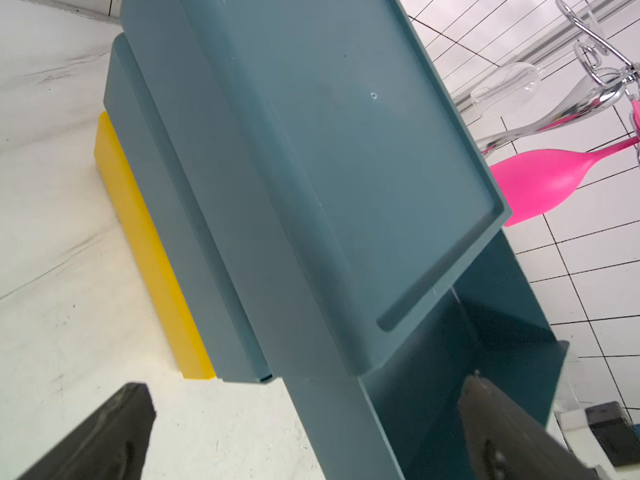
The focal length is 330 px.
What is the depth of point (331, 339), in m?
0.123
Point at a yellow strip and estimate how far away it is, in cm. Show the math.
Pixel: (154, 267)
Edges: (98, 125), (200, 379)
Size in pixels = sqrt((200 - 98)^2 + (379 - 125)^2) = 274 px
Real size: about 19.5 cm
Depth = focal length * real size / size in pixels = 330 * 19.5 / 274 = 23.5 cm
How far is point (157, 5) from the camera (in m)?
0.148
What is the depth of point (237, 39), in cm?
13.5
